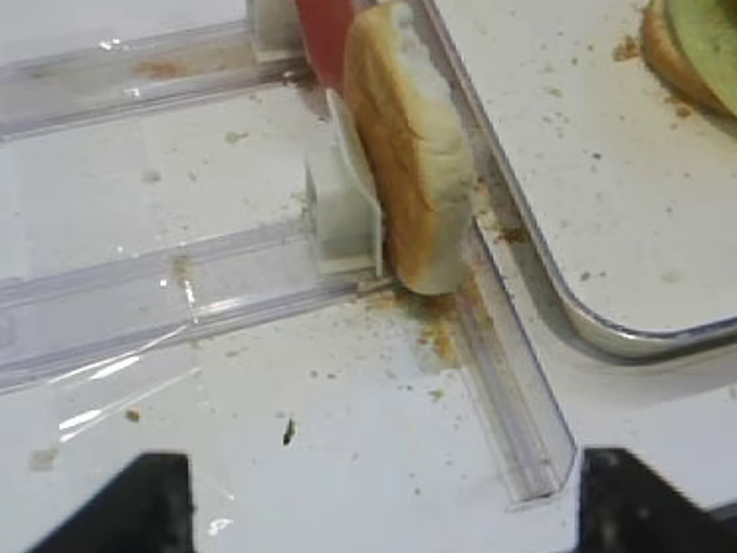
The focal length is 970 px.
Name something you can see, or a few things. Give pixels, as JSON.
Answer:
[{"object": "clear plastic holders", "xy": [121, 290]}]

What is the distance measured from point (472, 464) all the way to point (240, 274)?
0.330 ft

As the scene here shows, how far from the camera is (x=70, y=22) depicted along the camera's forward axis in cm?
39.4

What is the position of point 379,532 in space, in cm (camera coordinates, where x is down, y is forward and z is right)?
(7.4, 27.8, 0.3)

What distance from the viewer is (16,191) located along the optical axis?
346 millimetres

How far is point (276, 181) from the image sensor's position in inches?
13.77

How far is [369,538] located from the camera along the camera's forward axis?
27.7 cm

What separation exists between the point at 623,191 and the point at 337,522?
0.156 m

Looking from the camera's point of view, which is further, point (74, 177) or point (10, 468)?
point (74, 177)

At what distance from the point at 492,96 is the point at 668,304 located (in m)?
0.106

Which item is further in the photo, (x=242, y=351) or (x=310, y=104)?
(x=310, y=104)

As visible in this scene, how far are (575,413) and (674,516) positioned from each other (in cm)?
20.7

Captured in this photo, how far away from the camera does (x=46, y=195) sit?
345 millimetres

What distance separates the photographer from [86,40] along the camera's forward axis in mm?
388

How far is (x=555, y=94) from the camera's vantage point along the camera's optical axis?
370 mm

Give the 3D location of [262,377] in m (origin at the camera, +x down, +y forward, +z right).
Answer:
(0.032, 0.305, -0.033)

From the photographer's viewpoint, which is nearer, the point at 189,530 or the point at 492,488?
the point at 189,530

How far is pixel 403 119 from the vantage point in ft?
0.860
